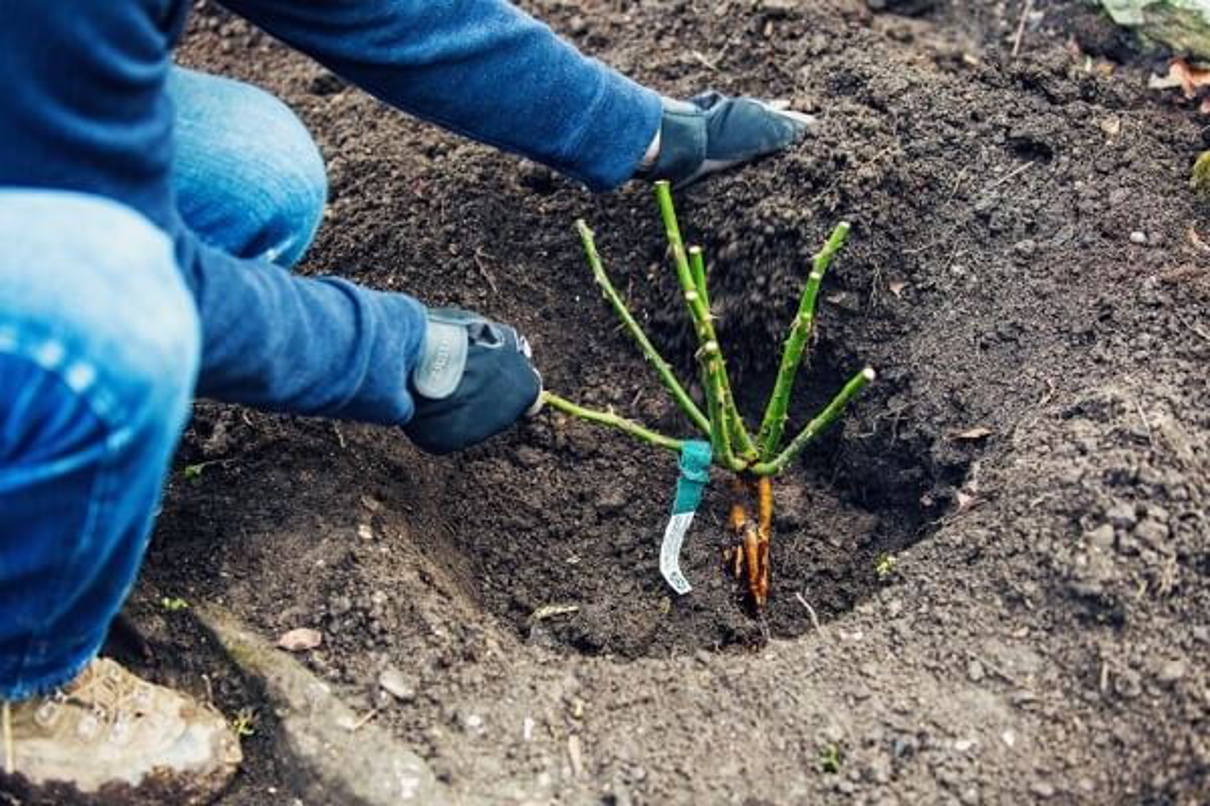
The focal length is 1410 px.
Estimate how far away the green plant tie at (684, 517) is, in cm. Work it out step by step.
Edge pixels: (696, 440), (672, 590)
Actual size ≈ 23.4 cm
Size in the image = √((696 − 672)² + (590 − 440)²) = 152 px
Distance = focal length × actual size ÷ size in the image = 1410 × 23.4 ÷ 152 = 217.1 cm
